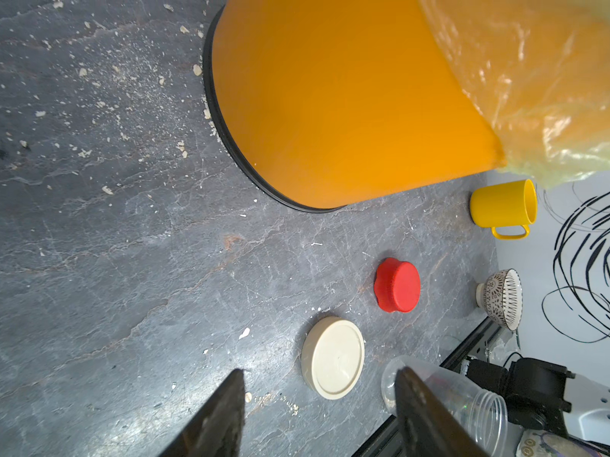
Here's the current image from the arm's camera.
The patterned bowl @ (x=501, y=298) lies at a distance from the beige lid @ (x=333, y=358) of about 380 mm.
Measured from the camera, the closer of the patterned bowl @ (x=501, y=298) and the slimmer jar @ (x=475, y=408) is the slimmer jar.
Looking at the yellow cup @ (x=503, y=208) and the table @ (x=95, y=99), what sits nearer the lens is the table.
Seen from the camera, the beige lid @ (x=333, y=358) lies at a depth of 279 mm.
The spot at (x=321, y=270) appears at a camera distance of 300 mm.
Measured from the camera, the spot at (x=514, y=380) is 379 mm away.
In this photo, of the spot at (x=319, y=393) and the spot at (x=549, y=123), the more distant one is the spot at (x=319, y=393).
